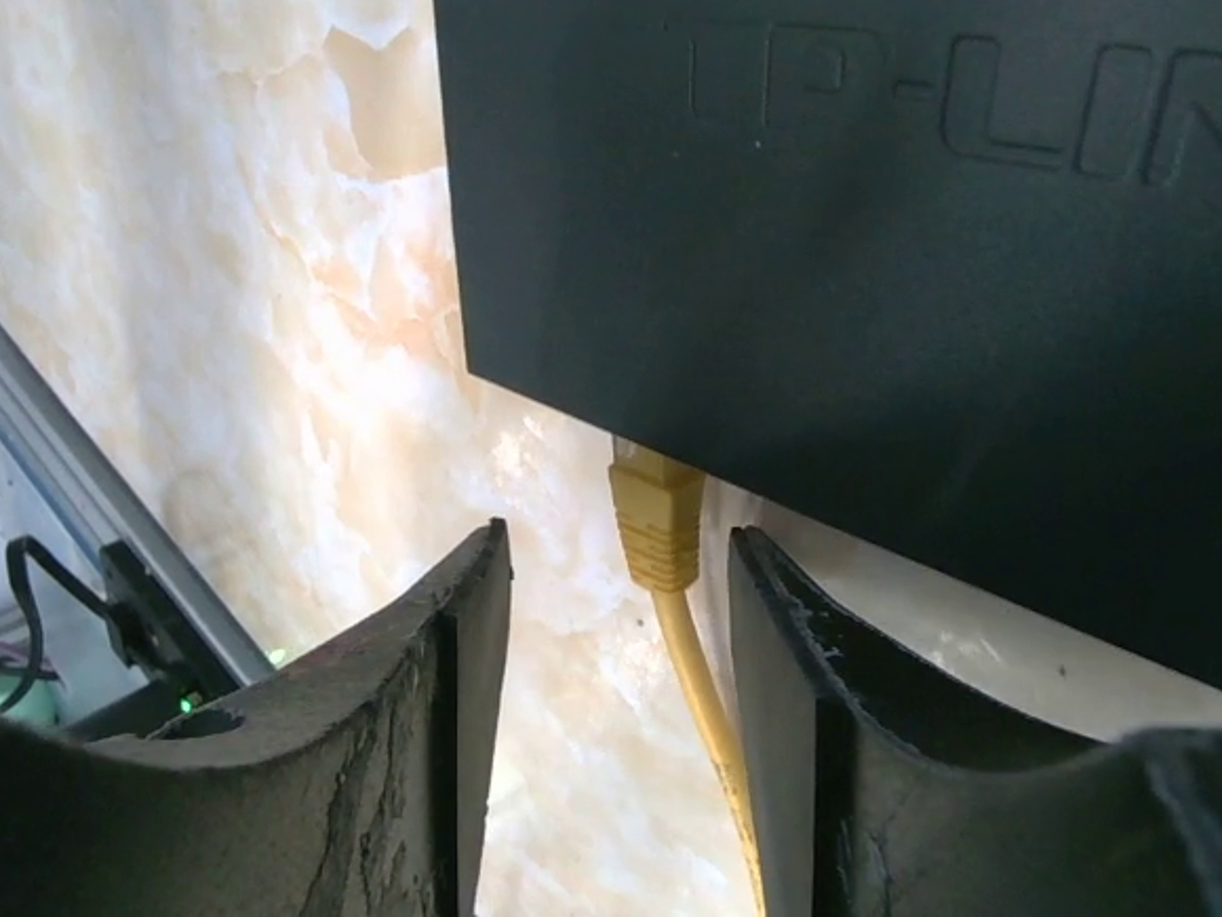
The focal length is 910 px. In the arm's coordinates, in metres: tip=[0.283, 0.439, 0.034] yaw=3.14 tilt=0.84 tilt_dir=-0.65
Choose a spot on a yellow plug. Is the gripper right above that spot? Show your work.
Yellow plug: at (658, 485)
Going straight down, the gripper lands at: (620, 542)
Error right in the picture ≈ 0.008 m
Error up in the picture ≈ 0.014 m
Picture right, in the arm's axes = (cos(yaw), sin(yaw)) = (cos(3.14), sin(3.14)) = (-1.000, 0.002)
Picture up, in the arm's axes = (-sin(yaw), cos(yaw)) = (-0.002, -1.000)
Move = error right × picture right + error up × picture up = 0.008 × (-1.000, 0.002) + 0.014 × (-0.002, -1.000) = (-0.008, -0.014) m
Goal = tip + move = (0.283, 0.439) + (-0.008, -0.014) = (0.275, 0.425) m
Distance to move = √((-0.008)² + (-0.014)²) = 0.016 m
Lined up (within 0.02 m)? 0.016 < 0.02, so yes
